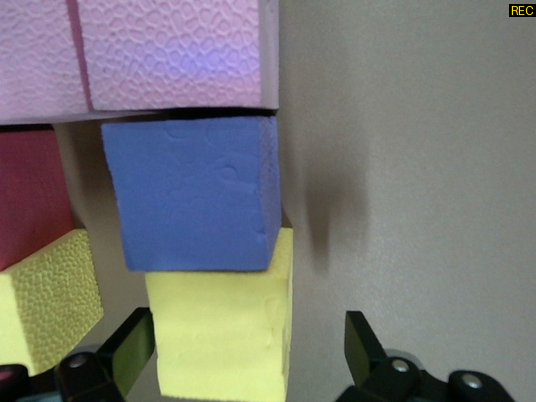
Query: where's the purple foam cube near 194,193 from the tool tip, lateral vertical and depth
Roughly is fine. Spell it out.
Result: Eighteen millimetres to the left, seventy millimetres up, thirty-eight millimetres back
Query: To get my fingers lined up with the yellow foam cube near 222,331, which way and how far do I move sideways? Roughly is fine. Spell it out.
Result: Ten millimetres to the left
